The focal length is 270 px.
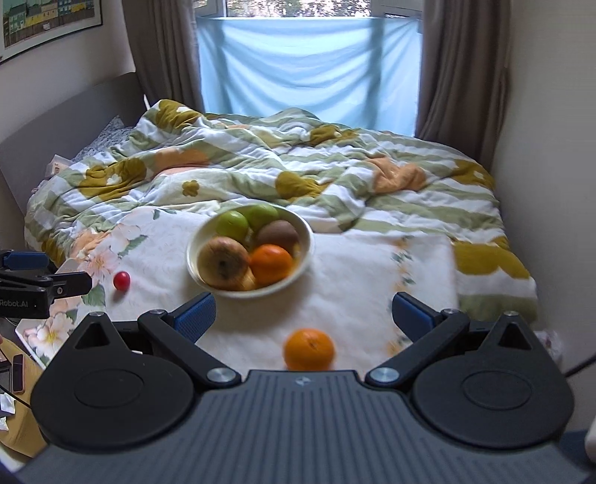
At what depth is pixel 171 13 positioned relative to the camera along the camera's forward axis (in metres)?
1.045

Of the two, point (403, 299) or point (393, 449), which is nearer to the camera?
point (393, 449)

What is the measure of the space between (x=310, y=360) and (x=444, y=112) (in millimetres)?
1311

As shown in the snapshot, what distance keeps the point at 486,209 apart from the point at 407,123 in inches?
33.04

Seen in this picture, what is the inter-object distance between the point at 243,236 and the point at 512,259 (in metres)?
0.568

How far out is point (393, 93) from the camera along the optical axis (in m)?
1.309

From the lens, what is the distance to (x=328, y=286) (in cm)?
38.3

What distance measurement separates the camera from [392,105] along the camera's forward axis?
1.355 m

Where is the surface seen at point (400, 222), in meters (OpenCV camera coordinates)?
(0.286, -0.018, 0.769)

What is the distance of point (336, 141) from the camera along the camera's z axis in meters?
1.109

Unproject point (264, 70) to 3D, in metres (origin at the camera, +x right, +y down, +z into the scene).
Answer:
(-0.210, -0.904, 1.396)

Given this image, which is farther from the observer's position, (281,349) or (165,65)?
(165,65)

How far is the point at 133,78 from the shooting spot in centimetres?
131.5

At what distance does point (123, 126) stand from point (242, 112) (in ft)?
2.410

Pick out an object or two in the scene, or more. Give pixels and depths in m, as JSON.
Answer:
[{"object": "loose orange", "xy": [309, 348], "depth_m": 0.269}, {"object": "small red fruit", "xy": [121, 279], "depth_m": 0.364}]

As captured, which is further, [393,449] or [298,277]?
[298,277]

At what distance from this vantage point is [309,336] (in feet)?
0.917

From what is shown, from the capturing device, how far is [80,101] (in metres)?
0.992
